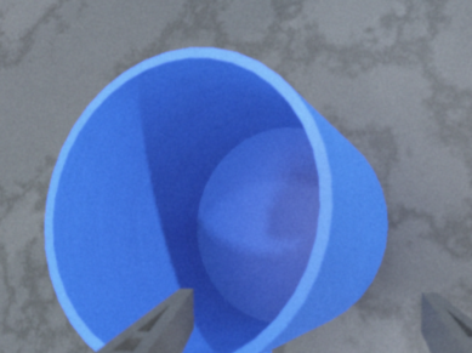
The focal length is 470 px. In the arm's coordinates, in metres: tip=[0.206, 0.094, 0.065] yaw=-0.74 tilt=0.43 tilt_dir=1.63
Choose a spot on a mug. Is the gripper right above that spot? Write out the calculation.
Mug: pixel (210, 225)
Spot straight below the gripper: (358, 292)
Error right in the image ≈ -0.067 m
Error up in the image ≈ 0.027 m
Image right, in the arm's axes = (cos(yaw), sin(yaw)) = (cos(-0.74), sin(-0.74)) = (0.738, -0.674)
Image up, in the arm's axes = (-sin(yaw), cos(yaw)) = (0.674, 0.738)
Move = error right · image right + error up · image up = -0.067 · (0.738, -0.674) + 0.027 · (0.674, 0.738) = (-0.031, 0.065) m
Goal = tip + move = (0.206, 0.094) + (-0.031, 0.065) = (0.175, 0.159) m
Length of the move = √((-0.031)² + 0.065²) = 0.072 m
Lined up (within 0.02 m)? 0.072 ≥ 0.02, so no
